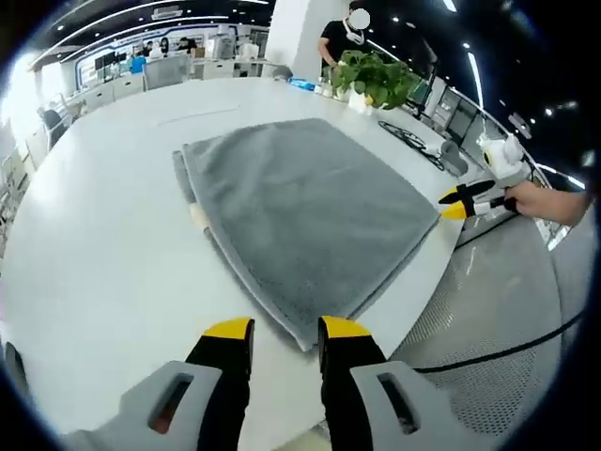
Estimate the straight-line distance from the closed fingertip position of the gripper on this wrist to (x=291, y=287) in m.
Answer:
0.046

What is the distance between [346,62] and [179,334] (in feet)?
3.141

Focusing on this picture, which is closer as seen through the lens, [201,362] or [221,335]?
[201,362]

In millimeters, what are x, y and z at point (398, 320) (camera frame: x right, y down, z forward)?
(108, 95, 167)

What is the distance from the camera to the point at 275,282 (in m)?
0.170

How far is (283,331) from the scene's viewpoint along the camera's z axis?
0.477 feet

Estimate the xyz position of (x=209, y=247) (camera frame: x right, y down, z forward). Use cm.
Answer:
(-8.0, 1.9, 18.0)

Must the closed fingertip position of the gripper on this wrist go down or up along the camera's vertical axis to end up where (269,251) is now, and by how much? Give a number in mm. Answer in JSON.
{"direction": "up", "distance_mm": 28}

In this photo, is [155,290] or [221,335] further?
[155,290]

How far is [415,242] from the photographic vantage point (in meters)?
0.244

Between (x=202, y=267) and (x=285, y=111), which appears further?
(x=285, y=111)

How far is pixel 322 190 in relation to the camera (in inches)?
10.56

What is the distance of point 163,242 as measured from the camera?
17.0 centimetres

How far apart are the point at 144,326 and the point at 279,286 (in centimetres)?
12.8

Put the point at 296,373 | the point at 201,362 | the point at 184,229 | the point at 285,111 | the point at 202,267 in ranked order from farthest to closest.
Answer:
the point at 285,111 > the point at 184,229 > the point at 202,267 > the point at 296,373 > the point at 201,362

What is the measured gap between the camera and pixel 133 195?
198 millimetres

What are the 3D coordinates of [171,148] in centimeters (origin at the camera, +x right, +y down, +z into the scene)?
(-21.1, -13.7, 27.9)

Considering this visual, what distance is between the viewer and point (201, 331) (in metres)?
0.130

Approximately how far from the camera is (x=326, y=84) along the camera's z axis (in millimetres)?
733

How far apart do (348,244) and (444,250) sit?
0.194 metres

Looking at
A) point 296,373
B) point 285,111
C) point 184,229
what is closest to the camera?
point 296,373

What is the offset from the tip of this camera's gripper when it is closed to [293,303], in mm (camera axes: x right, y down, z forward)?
(3, 14, 36)

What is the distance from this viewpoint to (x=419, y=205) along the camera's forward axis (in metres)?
0.311

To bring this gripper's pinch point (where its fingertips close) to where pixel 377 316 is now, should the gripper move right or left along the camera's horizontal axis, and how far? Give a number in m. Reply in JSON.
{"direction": "right", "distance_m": 0.084}

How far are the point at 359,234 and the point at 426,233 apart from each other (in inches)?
5.69

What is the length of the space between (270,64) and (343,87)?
2.696 metres

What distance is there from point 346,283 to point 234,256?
0.111 meters
